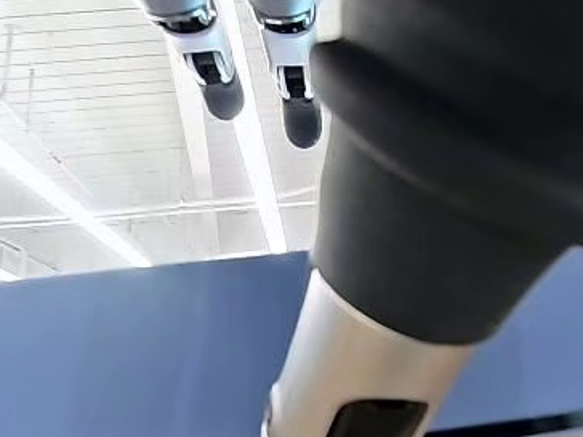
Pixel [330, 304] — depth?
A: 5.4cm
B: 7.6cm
B: 7.6cm
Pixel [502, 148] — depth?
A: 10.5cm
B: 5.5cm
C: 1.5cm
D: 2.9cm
B: 5.5cm
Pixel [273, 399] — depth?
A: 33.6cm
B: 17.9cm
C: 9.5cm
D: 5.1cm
C: 9.5cm
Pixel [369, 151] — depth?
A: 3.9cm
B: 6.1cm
B: 6.1cm
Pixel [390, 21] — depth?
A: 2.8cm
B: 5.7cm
B: 5.7cm
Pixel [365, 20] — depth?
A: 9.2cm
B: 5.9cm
B: 5.9cm
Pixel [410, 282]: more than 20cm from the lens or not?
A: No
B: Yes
A: No
